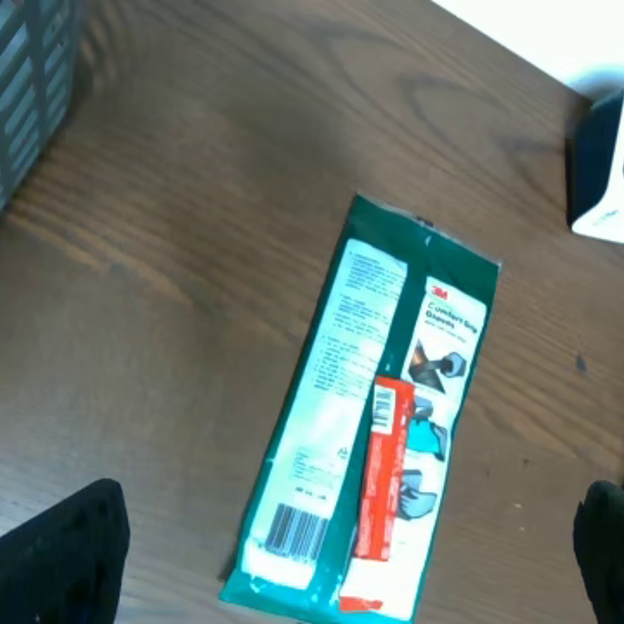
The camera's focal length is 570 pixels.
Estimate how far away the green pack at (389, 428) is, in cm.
42.9
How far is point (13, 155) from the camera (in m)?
0.296
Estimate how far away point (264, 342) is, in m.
0.398
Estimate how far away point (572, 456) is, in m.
0.474
